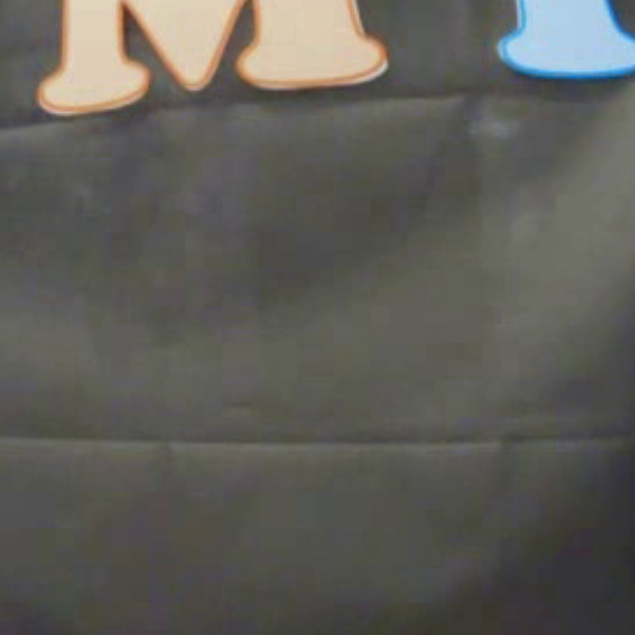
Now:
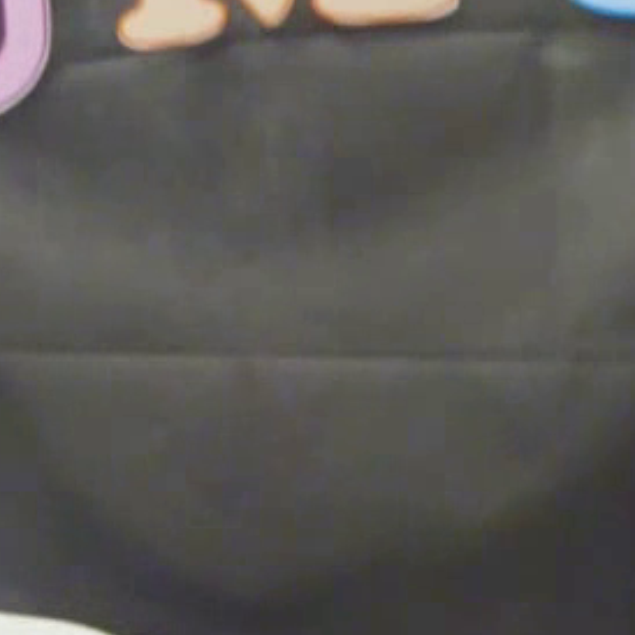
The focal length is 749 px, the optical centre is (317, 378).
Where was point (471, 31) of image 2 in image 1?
[400, 96]
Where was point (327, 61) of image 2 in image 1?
[252, 128]
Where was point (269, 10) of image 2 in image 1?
[193, 75]
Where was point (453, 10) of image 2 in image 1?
[380, 74]
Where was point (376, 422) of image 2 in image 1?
[302, 505]
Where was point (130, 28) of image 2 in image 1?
[51, 93]
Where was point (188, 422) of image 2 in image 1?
[107, 506]
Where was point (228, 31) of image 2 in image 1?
[150, 96]
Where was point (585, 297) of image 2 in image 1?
[516, 371]
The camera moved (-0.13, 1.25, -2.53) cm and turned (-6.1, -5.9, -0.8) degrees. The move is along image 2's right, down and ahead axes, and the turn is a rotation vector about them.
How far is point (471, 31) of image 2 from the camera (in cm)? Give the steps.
Same point in image 1: (400, 96)
Lens distortion: too large to triangulate
Estimated depth ~ 63.5 cm
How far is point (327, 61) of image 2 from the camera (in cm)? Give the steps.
Same point in image 1: (252, 128)
Lens distortion: too large to triangulate
Estimated depth ~ 66.0 cm
